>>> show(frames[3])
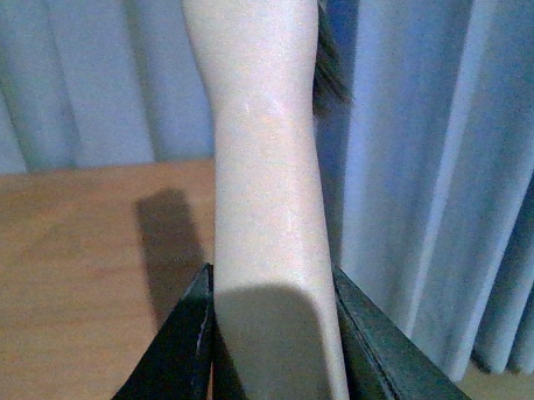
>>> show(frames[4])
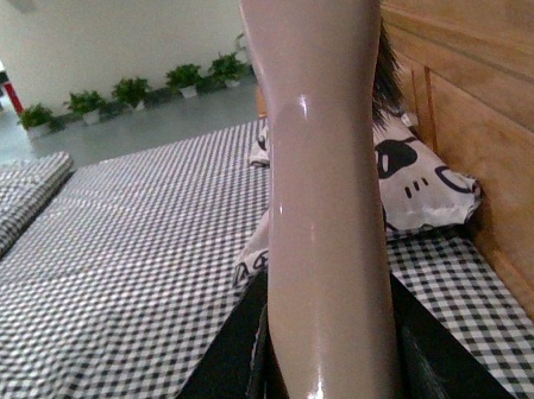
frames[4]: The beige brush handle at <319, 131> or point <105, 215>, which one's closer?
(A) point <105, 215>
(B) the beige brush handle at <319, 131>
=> (B) the beige brush handle at <319, 131>
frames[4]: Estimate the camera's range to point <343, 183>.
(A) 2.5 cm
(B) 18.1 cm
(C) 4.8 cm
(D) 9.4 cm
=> (D) 9.4 cm
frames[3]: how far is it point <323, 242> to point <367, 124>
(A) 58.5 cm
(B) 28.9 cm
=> (A) 58.5 cm
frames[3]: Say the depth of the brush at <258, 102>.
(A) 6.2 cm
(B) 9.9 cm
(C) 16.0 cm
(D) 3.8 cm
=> (B) 9.9 cm
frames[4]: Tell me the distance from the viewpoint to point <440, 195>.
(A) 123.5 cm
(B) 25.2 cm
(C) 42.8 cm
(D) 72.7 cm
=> (D) 72.7 cm
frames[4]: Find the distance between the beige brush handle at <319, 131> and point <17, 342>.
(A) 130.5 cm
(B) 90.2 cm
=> (B) 90.2 cm
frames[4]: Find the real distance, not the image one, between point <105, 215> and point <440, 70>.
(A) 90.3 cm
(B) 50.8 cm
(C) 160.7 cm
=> (A) 90.3 cm
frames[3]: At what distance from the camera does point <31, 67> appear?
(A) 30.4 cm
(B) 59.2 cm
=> (B) 59.2 cm
